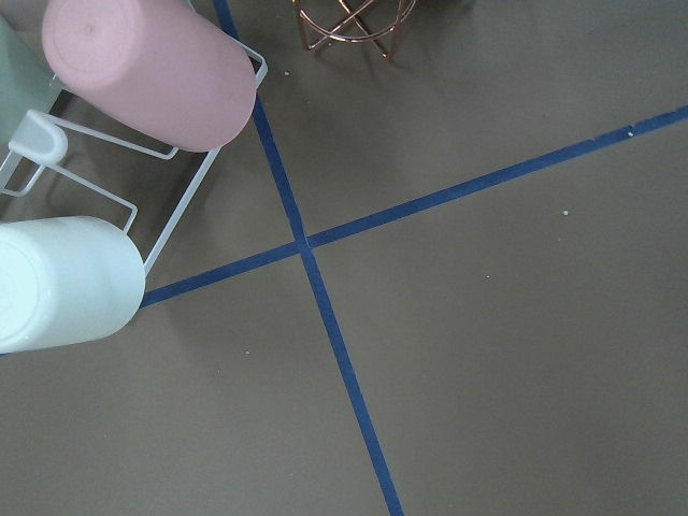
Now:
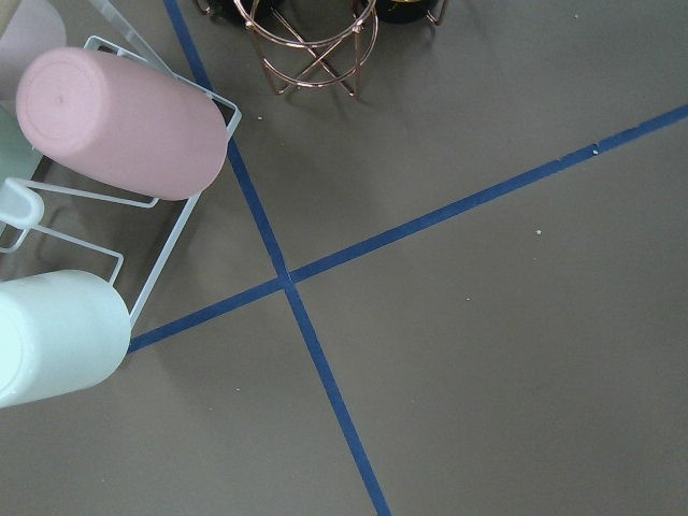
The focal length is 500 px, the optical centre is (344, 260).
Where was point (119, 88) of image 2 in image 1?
[154, 21]
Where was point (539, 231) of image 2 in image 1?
[565, 212]
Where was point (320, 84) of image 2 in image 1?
[354, 39]
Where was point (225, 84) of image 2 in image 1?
[252, 35]
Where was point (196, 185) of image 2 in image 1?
[220, 137]
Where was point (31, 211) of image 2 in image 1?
[54, 146]
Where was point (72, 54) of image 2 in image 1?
out of view
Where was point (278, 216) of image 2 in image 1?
[300, 178]
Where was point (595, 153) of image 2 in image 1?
[629, 135]
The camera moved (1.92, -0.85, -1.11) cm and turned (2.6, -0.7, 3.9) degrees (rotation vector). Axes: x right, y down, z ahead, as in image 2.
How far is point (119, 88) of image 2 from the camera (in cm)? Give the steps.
In image 1: (154, 21)
Lens distortion: small
With the camera's turn undone = (154, 21) rotated by (-2.6, 0.7, -3.9) degrees = (150, 62)
Parallax in x = 150 - 119 = 31 px
Pixels from centre = 150 - 344 = -194 px
Depth = (focal length * move right - pixels from centre * move ahead) / parallax = (500 * 1.92 - (-194) * (-1.11)) / 31 = (960 - 215.34) / 31 = 744.66 / 31 = 24.0 cm
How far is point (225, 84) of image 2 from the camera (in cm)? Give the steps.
In image 1: (252, 35)
Lens distortion: small
With the camera's turn undone = (252, 35) rotated by (-2.6, 0.7, -3.9) degrees = (246, 69)
Parallax in x = 246 - 225 = 21 px
Pixels from centre = 246 - 344 = -98 px
Depth = (focal length * move right - pixels from centre * move ahead) / parallax = (500 * 1.92 - (-98) * (-1.11)) / 21 = (960 - 108.78) / 21 = 851.22 / 21 = 40.5 cm
